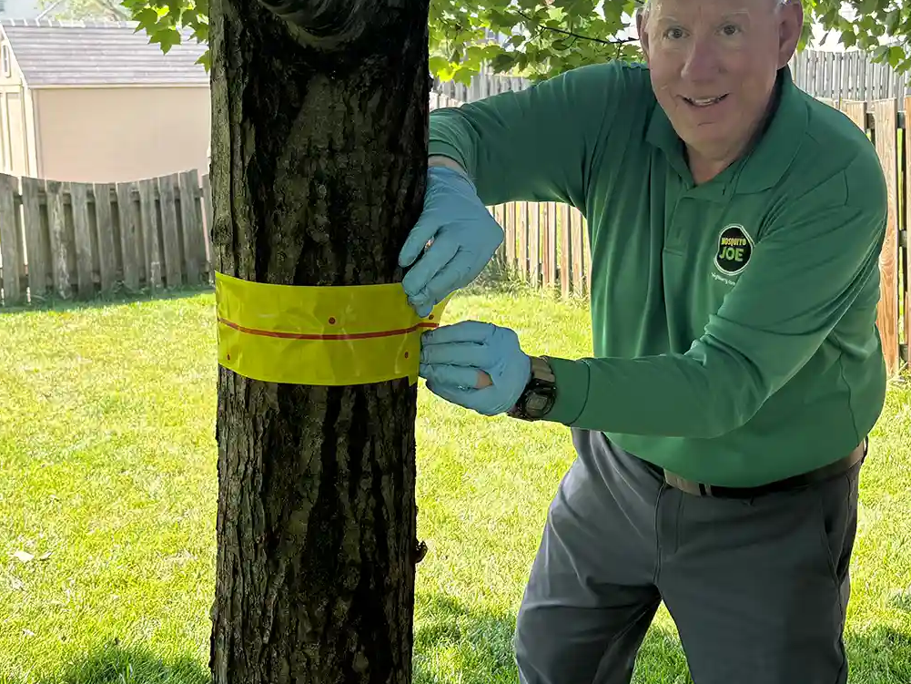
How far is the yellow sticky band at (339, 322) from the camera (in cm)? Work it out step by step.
Endpoints: (215, 310), (438, 323)
Physical size ≈ 35.5 cm
Size in pixels = √((438 - 215)² + (323 - 310)²) = 223 px
Focal length ≈ 1140 px
Distance = focal length × physical size / size in pixels = 1140 × 35.5 / 223 = 181.5 cm
